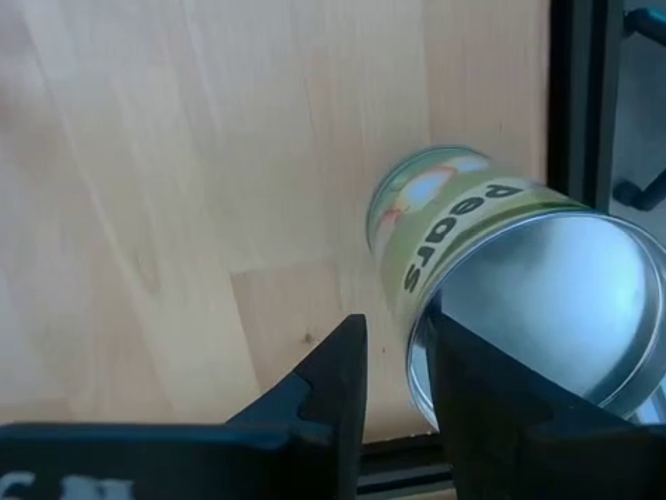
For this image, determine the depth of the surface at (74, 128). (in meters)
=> Depth: 0.175 m.
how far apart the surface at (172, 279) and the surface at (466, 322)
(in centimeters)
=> roughly 13.4 cm
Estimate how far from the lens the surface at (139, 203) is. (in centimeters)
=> 18.6 cm from the camera.
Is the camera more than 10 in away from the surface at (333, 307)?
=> No
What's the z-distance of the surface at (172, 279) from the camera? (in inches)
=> The surface at (172, 279) sits about 7.8 in away.
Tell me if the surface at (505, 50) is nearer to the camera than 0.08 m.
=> No
